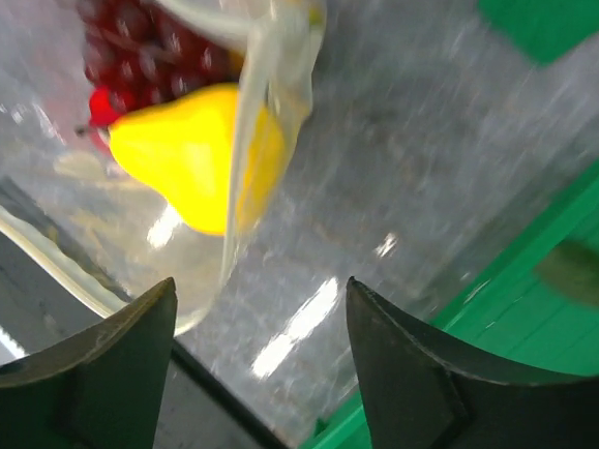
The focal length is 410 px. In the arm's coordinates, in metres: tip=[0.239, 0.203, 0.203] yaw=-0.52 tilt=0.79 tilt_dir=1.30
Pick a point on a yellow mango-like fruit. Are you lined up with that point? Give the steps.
Yellow mango-like fruit: pixel (172, 146)
Where the gripper would land, going straight down: (316, 233)
Gap right in the picture ≈ -0.055 m
Gap up in the picture ≈ 0.058 m
Picture right, in the arm's axes = (cos(yaw), sin(yaw)) = (cos(-0.52), sin(-0.52)) = (0.868, -0.497)
Picture up, in the arm's axes = (-sin(yaw), cos(yaw)) = (0.497, 0.868)
Move = gap right × picture right + gap up × picture up = -0.055 × (0.868, -0.497) + 0.058 × (0.497, 0.868) = (-0.019, 0.078) m
Target = tip + move = (0.239, 0.203) + (-0.019, 0.078) = (0.220, 0.281) m
Distance to move = √((-0.019)² + 0.078²) = 0.080 m
Lined up (within 0.02 m)? 0.080 ≥ 0.02, so no
